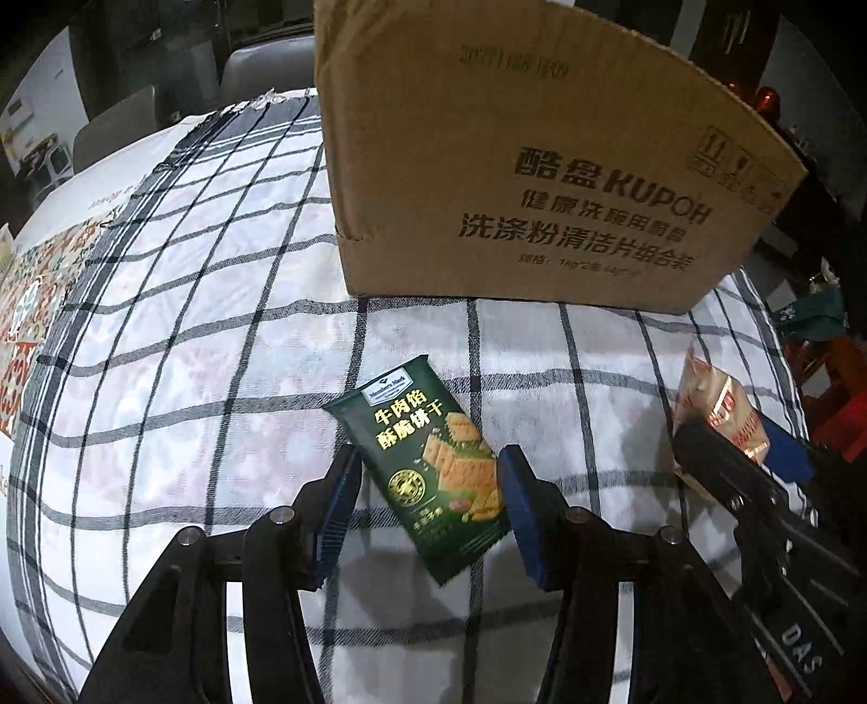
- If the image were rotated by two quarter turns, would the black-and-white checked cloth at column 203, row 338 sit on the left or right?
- Right.
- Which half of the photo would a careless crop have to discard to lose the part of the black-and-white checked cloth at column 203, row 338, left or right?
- Left.
